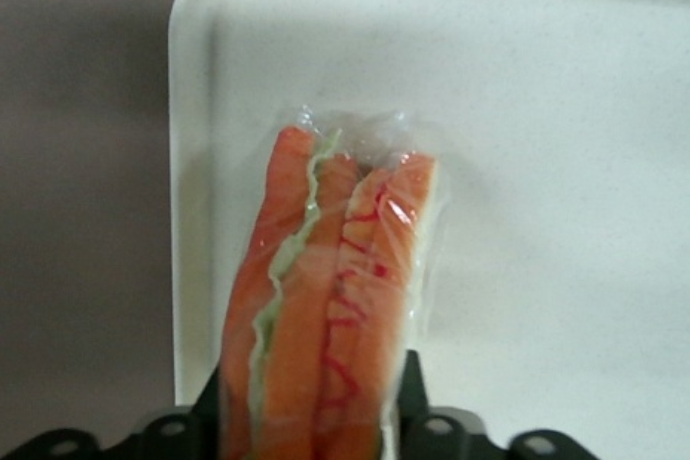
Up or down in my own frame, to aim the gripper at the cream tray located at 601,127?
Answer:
You'd move up.
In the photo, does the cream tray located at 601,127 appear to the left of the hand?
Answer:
No.
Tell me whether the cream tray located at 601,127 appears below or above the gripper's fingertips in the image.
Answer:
The cream tray located at 601,127 appears above the gripper's fingertips in the image.
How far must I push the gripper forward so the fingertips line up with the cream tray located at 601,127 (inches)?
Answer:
About 1.6 inches, forward only.
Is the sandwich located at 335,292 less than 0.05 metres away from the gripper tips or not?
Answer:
Yes.
